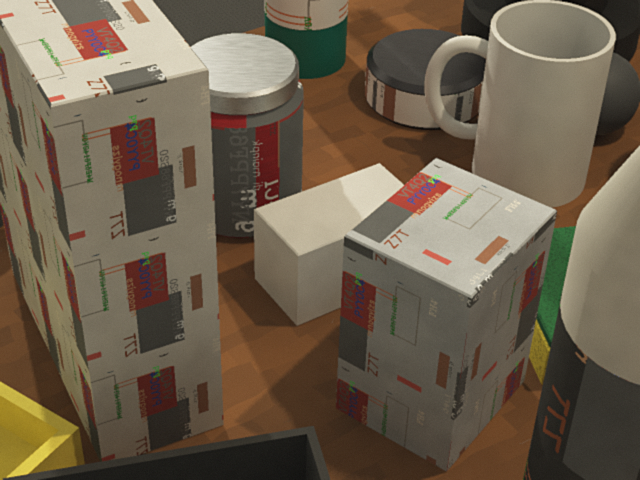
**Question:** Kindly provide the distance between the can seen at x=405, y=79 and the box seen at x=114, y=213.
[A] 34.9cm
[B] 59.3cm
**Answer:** A

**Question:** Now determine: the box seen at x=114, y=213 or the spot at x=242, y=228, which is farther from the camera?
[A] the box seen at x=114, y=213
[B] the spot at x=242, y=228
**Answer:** B

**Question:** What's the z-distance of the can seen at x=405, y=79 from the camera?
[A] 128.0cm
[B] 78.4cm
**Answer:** B

